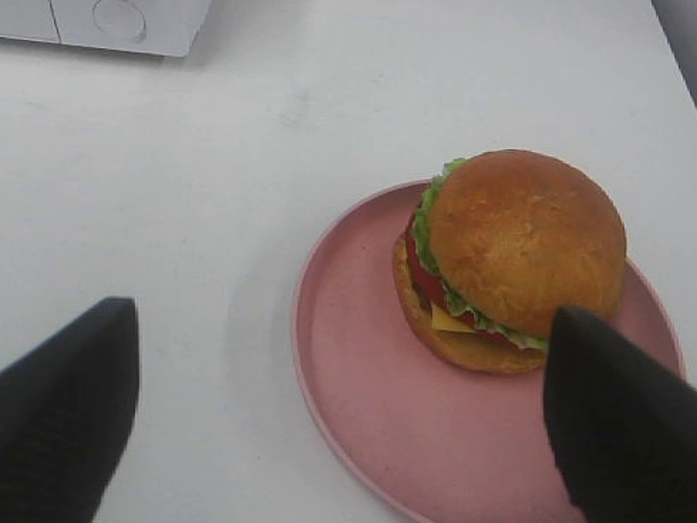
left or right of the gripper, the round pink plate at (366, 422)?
Hmm, right.
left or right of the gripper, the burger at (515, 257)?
Hmm, right.
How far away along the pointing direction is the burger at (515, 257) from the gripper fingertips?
About 18.7 centimeters.
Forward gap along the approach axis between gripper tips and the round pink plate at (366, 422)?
Around 18.1 centimeters forward.
